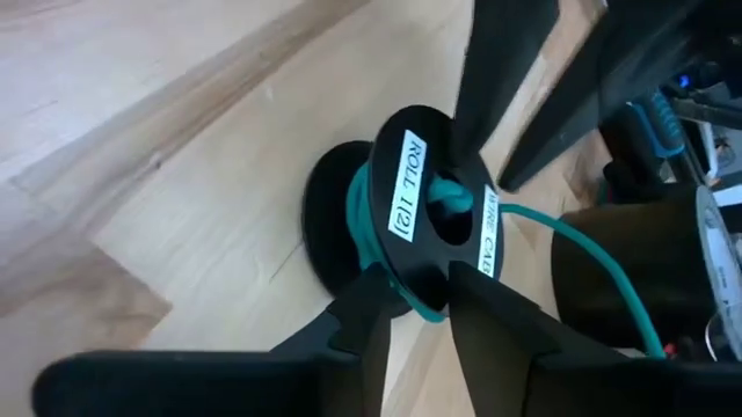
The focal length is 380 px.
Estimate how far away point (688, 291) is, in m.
0.18
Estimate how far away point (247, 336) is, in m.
0.10
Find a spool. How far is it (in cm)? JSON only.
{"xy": [421, 250], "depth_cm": 10.3}
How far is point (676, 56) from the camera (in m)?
0.11
